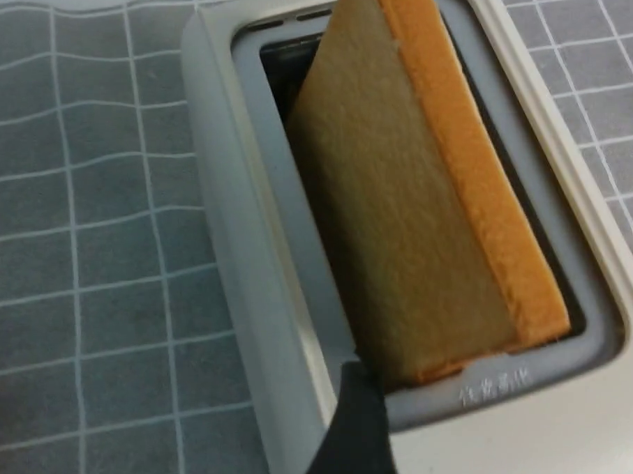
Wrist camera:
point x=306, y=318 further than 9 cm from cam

Yes

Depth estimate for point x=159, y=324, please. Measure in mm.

About 349 mm from the camera.

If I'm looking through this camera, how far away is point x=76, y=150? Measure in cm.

Close to 39.1 cm.

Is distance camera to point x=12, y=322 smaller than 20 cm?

No

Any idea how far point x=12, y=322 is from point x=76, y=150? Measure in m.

Approximately 0.112 m.

